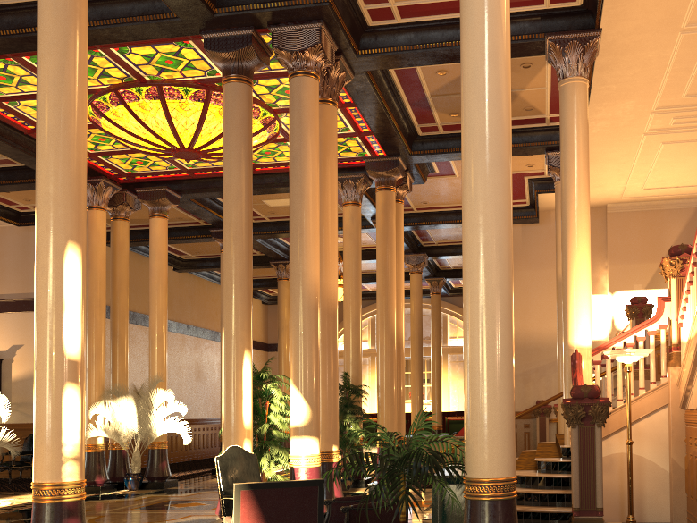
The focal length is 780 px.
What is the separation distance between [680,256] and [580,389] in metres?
2.63

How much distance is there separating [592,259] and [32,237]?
13.6 meters

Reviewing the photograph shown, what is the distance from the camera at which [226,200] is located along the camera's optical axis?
9604 mm

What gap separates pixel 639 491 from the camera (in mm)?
8664

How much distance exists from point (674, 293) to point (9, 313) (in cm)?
1624

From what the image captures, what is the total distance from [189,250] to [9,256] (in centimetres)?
494

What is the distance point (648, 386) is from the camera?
41.5 feet

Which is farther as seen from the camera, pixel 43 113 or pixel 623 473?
pixel 623 473

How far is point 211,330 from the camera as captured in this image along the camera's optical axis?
2707 cm

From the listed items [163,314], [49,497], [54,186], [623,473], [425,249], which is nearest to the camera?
[49,497]

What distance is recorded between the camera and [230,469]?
24.3 ft

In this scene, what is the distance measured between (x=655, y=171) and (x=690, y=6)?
6871 mm

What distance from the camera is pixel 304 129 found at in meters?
9.51

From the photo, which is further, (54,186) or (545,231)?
(545,231)

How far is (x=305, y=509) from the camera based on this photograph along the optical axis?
212 inches

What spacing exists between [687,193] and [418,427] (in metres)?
14.7

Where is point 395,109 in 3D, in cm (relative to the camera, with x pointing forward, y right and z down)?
(1260, 72, -233)

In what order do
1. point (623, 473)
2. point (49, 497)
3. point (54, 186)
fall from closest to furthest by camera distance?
1. point (49, 497)
2. point (54, 186)
3. point (623, 473)

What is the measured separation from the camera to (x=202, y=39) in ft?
35.2

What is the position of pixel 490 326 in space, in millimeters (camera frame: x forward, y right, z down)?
(5141, 952, 430)

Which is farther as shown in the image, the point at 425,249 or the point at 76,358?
the point at 425,249

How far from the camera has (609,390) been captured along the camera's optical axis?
8.97 meters

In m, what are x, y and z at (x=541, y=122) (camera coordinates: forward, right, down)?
(13.36, 3.24, -2.32)
